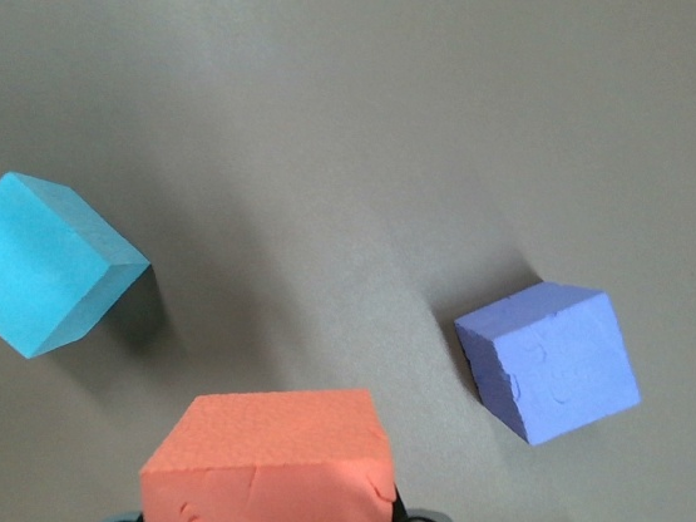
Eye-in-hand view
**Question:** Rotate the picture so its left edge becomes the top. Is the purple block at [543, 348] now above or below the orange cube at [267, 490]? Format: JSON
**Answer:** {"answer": "below"}

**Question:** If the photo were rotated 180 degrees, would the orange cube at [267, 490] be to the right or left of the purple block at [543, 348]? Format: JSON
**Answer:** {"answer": "right"}

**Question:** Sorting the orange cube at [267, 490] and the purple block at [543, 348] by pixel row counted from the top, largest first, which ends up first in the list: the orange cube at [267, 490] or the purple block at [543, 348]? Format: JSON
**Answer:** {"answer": "the orange cube"}

